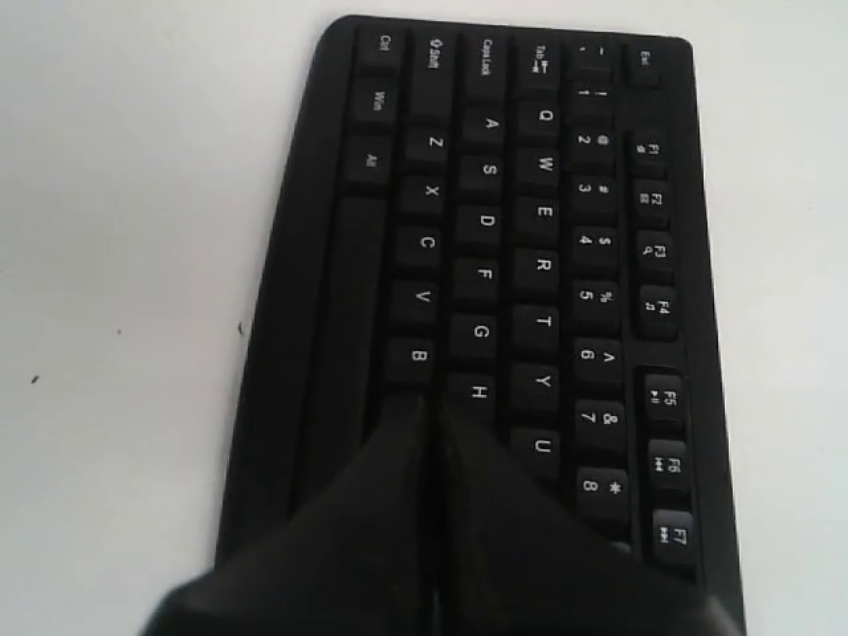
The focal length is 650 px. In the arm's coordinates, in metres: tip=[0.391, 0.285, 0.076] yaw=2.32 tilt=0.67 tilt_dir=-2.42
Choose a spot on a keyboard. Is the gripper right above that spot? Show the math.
Keyboard: pixel (490, 244)
Where the gripper would land: (414, 486)
Error right in the image ≈ 0.023 m
Error up in the image ≈ 0.076 m
Image right, in the arm's axes = (cos(yaw), sin(yaw)) = (cos(2.32), sin(2.32)) = (-0.681, 0.732)
Image up, in the arm's axes = (-sin(yaw), cos(yaw)) = (-0.732, -0.681)
Move = error right · image right + error up · image up = 0.023 · (-0.681, 0.732) + 0.076 · (-0.732, -0.681) = (-0.071, -0.035) m
Target = tip + move = (0.391, 0.285) + (-0.071, -0.035) = (0.320, 0.250) m
Length of the move = √((-0.071)² + (-0.035)²) = 0.079 m
Lined up (within 0.02 m)? 0.079 ≥ 0.02, so no
